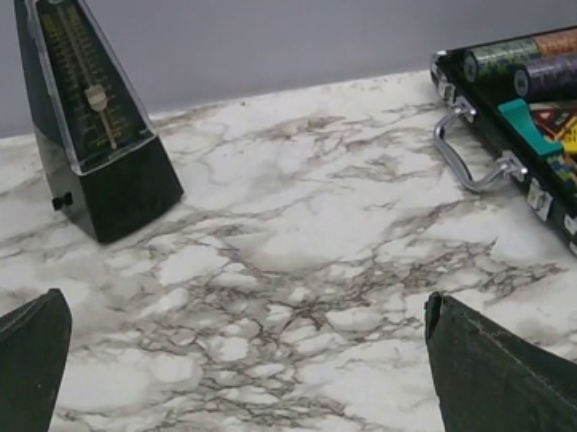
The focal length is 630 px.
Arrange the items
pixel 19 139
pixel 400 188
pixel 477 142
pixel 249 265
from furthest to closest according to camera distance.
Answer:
pixel 19 139 → pixel 477 142 → pixel 400 188 → pixel 249 265

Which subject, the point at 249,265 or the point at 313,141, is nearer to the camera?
the point at 249,265

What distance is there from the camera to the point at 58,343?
0.140 metres

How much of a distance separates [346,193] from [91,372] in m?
0.266

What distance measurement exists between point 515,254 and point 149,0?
430 mm

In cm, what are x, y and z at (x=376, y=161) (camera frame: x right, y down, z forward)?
(8.4, -5.1, 60.0)

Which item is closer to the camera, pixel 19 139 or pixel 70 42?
pixel 70 42

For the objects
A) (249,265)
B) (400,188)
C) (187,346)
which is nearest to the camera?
(187,346)

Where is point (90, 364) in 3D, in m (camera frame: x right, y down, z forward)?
(-0.144, 0.108, 0.447)

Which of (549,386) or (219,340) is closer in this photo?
(549,386)

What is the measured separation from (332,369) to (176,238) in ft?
0.629

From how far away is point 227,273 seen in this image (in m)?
0.505

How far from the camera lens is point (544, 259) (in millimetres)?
486

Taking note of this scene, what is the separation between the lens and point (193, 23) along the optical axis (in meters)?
0.659

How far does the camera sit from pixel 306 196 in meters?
0.570

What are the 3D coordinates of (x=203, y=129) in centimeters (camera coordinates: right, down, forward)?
(-9.2, -9.2, 67.0)

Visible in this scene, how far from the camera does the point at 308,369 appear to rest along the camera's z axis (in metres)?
0.429

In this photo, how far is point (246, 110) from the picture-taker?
690 millimetres

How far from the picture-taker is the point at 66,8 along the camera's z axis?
463mm

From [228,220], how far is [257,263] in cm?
6.2

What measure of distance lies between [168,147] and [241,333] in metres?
0.264

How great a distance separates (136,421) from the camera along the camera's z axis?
0.408m

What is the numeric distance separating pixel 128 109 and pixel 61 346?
1.325 ft
